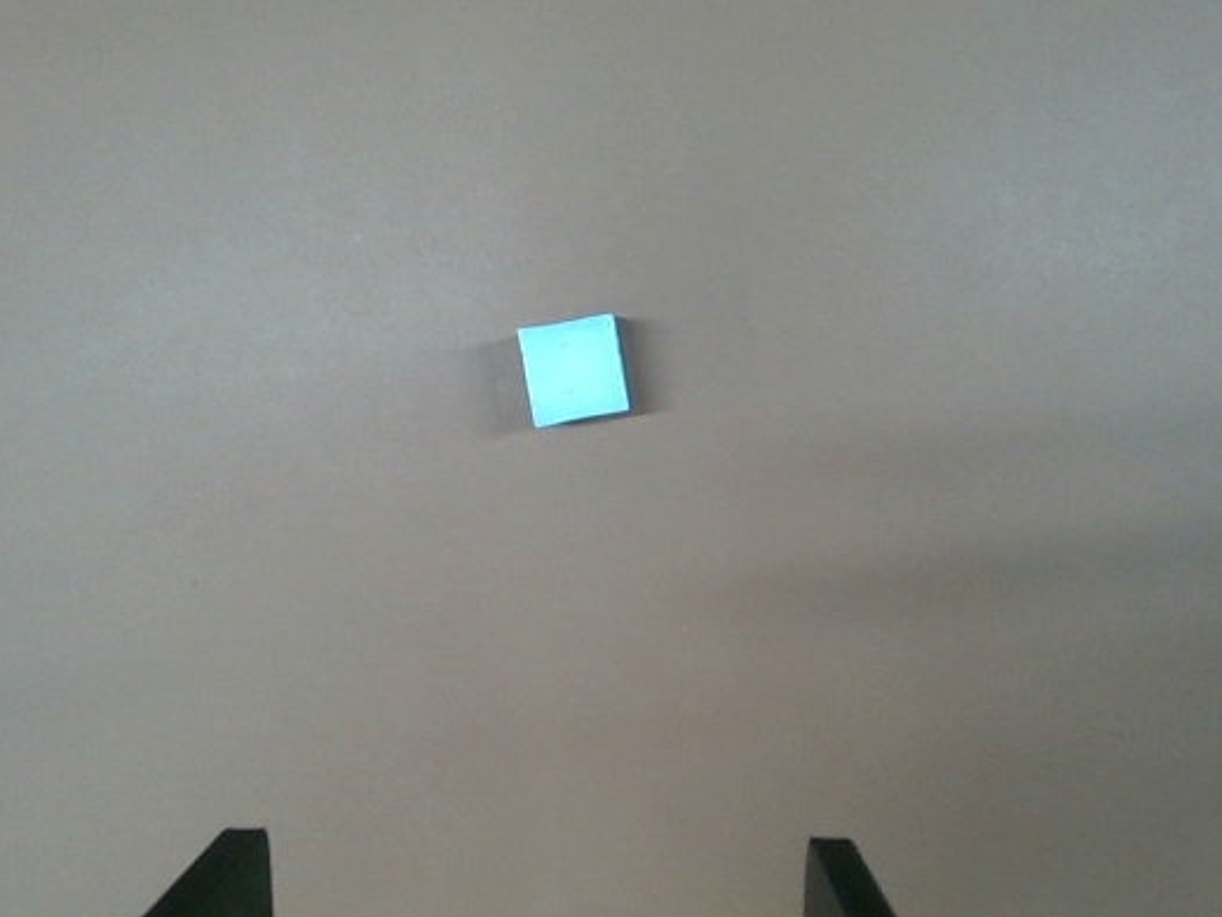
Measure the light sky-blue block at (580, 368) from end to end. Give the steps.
True size ≈ 6.0 cm
Edges: (525, 378), (622, 362)
Apparent size = √((622 − 525)² + (378 − 362)²) = 98 px
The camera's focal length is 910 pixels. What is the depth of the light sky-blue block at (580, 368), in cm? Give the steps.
Distance = focal length × true size / apparent size = 910 × 6.0 / 98 = 55.7 cm
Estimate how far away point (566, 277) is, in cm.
60.2
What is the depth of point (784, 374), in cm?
60.8
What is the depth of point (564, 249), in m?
0.598
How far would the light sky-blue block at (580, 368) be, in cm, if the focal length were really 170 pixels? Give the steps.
Distance = focal length × true size / apparent size = 170 × 6.0 / 98 = 10.4 cm
